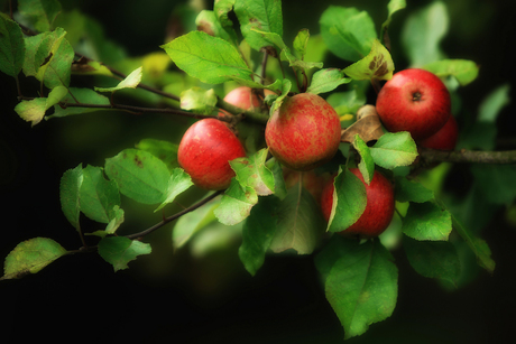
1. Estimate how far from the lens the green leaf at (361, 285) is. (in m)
0.475 m
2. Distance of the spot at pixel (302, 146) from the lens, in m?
0.420 m
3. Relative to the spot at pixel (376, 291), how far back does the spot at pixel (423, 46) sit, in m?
0.143 m
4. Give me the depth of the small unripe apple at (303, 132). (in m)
0.418 m
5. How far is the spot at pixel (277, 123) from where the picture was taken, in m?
0.426 m
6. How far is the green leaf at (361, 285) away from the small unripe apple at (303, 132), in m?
0.147 m
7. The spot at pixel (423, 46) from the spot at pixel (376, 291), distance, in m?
0.288 m
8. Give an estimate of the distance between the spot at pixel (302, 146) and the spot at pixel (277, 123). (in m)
0.026 m
